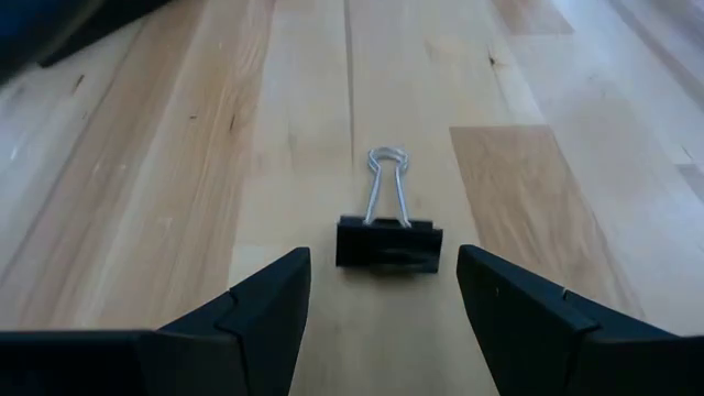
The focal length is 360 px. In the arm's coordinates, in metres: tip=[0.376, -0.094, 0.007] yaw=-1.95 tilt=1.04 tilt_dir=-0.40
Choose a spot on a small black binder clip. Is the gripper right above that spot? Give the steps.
Small black binder clip: pixel (387, 245)
Spot straight below the gripper: (384, 281)
Error right in the picture: about 0.001 m
Error up in the picture: about 0.008 m
Picture right, in the arm's axes = (cos(yaw), sin(yaw)) = (cos(-1.95), sin(-1.95)) = (-0.370, -0.929)
Picture up, in the arm's axes = (-sin(yaw), cos(yaw)) = (0.929, -0.370)
Move = error right * picture right + error up * picture up = 0.001 * (-0.370, -0.929) + 0.008 * (0.929, -0.370) = (0.007, -0.004) m
New position = tip + move = (0.376, -0.094) + (0.007, -0.004) = (0.383, -0.098) m
Length of the move = sqrt(0.007^2 + (-0.004)^2) = 0.008 m
Lined up (within 0.02 m)? 0.008 < 0.02, so yes
